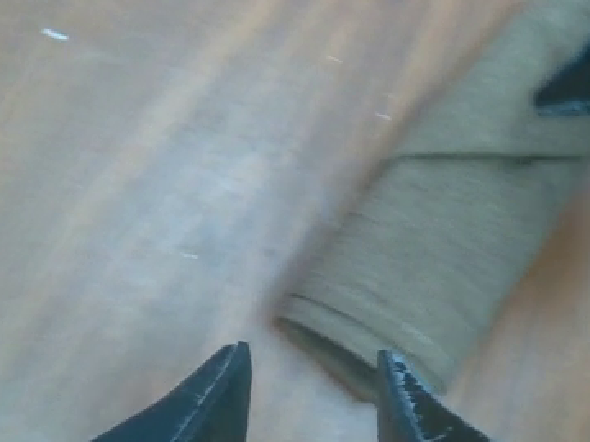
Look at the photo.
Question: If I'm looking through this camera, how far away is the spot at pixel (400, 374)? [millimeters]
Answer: 120 millimetres

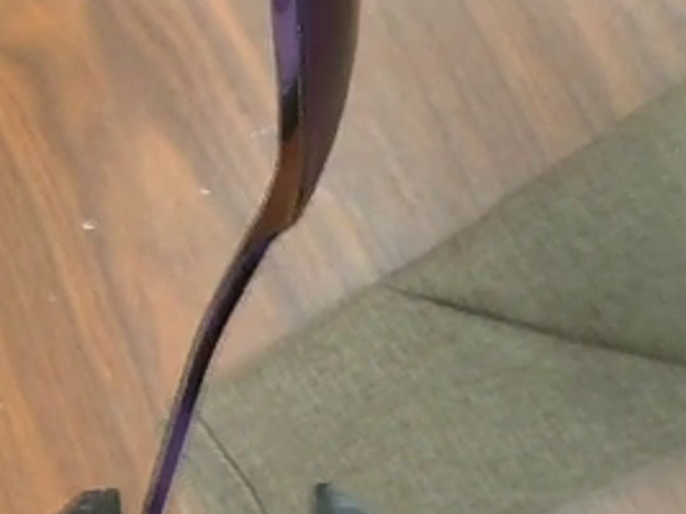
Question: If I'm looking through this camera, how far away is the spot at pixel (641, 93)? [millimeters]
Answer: 301 millimetres

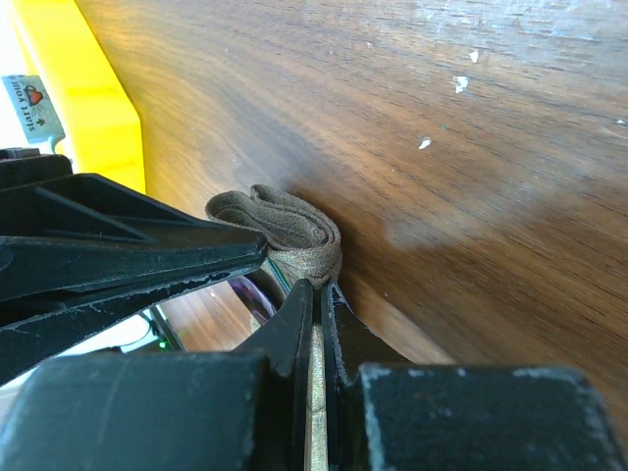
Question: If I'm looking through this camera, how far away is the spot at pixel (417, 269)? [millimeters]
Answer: 130 millimetres

